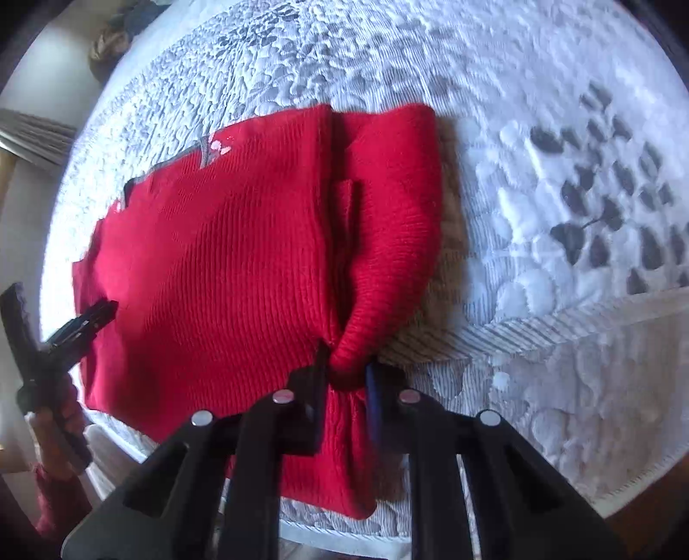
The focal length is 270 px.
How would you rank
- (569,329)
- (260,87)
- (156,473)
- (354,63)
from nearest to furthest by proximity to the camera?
(156,473)
(569,329)
(354,63)
(260,87)

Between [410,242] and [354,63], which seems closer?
[410,242]

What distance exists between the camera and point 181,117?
247 millimetres

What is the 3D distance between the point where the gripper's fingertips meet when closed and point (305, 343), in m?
0.02

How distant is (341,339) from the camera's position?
11.4cm

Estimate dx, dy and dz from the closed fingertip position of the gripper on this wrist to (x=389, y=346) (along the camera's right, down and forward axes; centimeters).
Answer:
(2.2, -0.4, 0.5)

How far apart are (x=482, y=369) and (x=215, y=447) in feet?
0.40

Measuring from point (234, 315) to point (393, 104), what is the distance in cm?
16.4

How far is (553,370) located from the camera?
103mm

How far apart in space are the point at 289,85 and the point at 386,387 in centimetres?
24.6

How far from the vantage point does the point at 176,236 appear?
16.0cm

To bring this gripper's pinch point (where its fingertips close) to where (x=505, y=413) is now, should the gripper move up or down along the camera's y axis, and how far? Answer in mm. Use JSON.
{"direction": "down", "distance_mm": 32}

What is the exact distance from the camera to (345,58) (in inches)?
6.62

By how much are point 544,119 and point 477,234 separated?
0.10m

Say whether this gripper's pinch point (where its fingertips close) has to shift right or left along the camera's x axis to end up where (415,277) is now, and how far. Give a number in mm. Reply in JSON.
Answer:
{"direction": "right", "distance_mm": 28}

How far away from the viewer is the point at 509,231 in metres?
0.11

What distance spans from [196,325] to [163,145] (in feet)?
0.89

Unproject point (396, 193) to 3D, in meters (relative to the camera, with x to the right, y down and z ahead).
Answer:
(0.024, -0.043, 0.118)

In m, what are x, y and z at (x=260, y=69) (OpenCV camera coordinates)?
(-0.094, -0.236, 0.210)

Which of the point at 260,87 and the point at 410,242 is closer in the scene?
the point at 410,242

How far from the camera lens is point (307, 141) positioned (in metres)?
0.15

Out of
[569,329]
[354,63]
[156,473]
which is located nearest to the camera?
[156,473]

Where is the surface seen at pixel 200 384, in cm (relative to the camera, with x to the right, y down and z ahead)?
(-9.4, 6.5, 14.5)

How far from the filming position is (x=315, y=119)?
0.15m

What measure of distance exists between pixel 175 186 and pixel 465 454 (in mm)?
269

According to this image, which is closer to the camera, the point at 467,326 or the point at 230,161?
the point at 467,326

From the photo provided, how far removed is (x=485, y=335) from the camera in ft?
0.38
